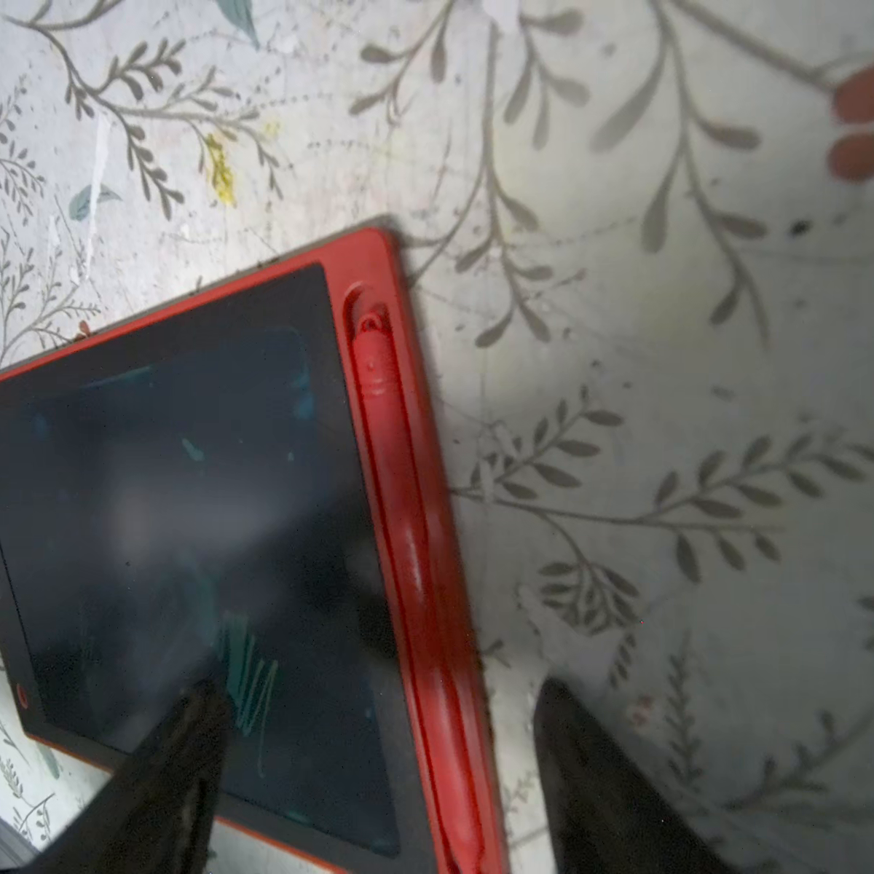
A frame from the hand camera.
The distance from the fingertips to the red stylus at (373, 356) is 64 mm.
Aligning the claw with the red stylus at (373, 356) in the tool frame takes 3 mm left and 57 mm up.
